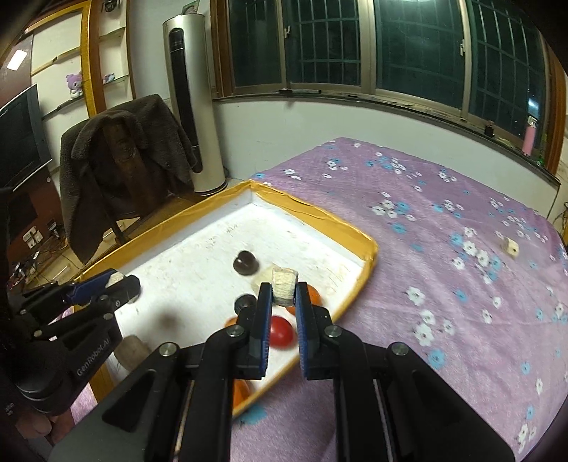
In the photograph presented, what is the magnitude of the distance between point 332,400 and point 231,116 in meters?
1.947

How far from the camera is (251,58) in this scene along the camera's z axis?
1354 millimetres

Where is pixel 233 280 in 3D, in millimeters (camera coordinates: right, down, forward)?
(-52, 50, 230)

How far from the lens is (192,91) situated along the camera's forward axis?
4.198 ft

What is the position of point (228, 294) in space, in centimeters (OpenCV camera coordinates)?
(-5.4, 6.2, 21.6)

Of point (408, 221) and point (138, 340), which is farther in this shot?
point (408, 221)

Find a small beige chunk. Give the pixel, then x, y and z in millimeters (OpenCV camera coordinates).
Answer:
[284,286], at (2, 28, 115)

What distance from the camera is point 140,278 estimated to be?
225 millimetres

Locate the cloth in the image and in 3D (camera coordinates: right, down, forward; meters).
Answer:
[444,284], at (0.195, 0.060, 0.203)

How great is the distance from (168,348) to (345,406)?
5.9cm

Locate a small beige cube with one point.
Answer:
[509, 247]

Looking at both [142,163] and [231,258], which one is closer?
[231,258]

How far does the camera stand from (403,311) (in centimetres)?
19.0

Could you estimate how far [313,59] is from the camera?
117.6 centimetres

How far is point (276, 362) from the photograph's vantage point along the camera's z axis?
0.162m

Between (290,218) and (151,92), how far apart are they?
5.876 feet

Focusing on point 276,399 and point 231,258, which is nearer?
point 276,399

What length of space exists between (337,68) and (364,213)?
138.1 centimetres

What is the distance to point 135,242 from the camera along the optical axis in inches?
8.82

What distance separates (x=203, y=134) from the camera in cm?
156.0
